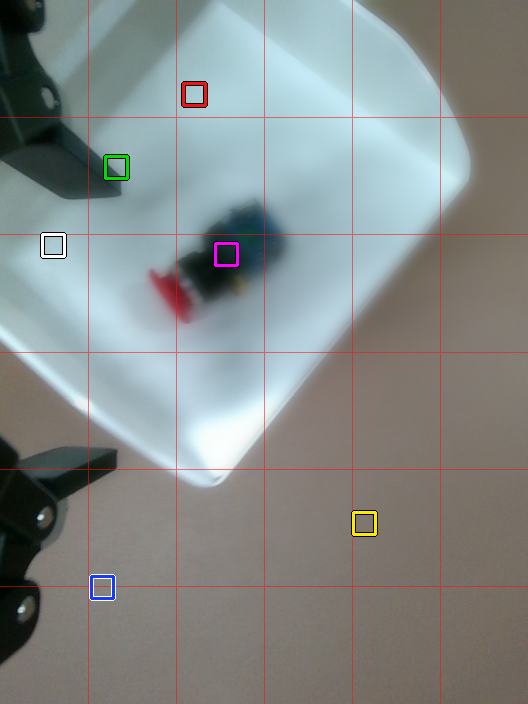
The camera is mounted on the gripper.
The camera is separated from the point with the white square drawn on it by 28.9 cm.
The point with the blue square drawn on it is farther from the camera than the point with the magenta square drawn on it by 13.7 cm.
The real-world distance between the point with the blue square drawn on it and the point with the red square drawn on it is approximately 41.4 cm.
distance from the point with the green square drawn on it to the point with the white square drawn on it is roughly 6.8 cm
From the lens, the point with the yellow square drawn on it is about 38.4 cm away.
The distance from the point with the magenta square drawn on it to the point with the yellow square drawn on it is 27.6 cm.
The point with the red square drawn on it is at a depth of 29.5 cm.
